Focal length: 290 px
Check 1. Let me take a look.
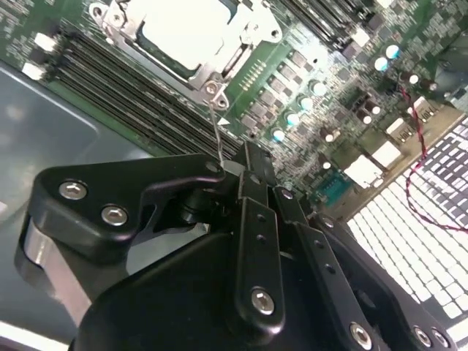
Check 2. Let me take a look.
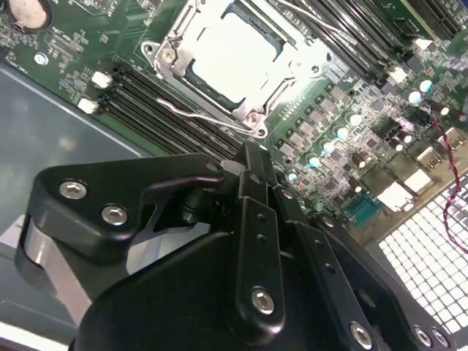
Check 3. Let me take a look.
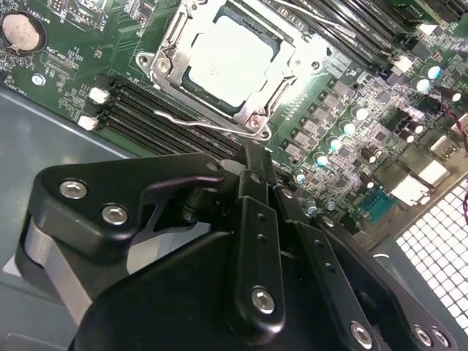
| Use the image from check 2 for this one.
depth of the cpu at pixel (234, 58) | 184 mm |
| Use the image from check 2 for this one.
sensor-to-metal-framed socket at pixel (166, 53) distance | 184 mm |
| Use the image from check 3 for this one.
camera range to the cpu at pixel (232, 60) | 179 mm |
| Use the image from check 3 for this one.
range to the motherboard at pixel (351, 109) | 203 mm |
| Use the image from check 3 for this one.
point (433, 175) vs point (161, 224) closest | point (161, 224) |
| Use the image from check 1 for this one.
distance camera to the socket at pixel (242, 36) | 181 mm |
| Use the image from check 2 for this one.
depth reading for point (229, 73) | 188 mm |
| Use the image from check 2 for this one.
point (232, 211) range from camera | 102 mm |
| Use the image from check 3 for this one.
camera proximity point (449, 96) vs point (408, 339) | point (408, 339) |
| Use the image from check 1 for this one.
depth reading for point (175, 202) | 107 mm |
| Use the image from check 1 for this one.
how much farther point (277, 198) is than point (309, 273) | 38 mm |
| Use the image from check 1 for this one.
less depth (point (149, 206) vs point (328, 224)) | point (149, 206) |
